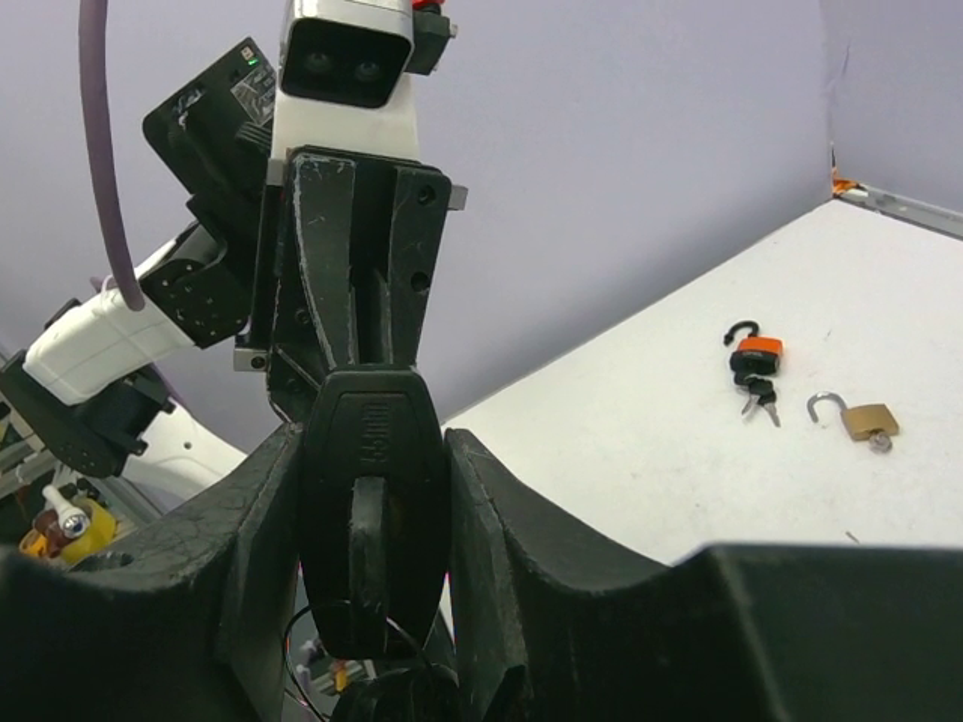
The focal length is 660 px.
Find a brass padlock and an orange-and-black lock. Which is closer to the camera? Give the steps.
Brass padlock: pixel (871, 424), depth: about 59.4 cm
Orange-and-black lock: pixel (756, 357), depth: about 69.5 cm
Depths: 59.4 < 69.5
Closer: brass padlock
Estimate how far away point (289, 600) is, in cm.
12.2
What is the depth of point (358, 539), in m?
0.123
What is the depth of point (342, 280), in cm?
22.7
